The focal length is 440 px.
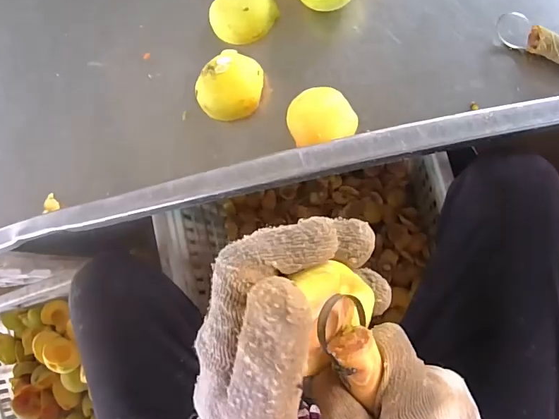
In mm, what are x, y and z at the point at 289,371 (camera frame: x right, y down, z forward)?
(5, 65, 165)

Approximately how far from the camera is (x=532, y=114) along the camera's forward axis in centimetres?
28.8

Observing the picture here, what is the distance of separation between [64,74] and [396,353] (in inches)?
18.12

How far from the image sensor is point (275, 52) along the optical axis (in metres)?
0.396

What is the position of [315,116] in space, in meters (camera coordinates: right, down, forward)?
(0.030, -0.075, 0.347)

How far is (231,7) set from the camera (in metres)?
0.376

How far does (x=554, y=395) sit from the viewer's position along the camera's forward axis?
0.270 m

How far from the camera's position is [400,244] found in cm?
68.0

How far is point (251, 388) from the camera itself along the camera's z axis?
0.169m

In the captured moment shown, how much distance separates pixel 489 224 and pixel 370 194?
16.66 inches

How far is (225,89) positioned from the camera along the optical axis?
0.364 meters

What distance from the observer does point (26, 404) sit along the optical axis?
2.080 feet

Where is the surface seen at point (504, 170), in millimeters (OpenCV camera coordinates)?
(166, -30, 288)

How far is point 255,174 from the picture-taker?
1.066 feet

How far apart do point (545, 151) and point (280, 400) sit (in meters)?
0.740
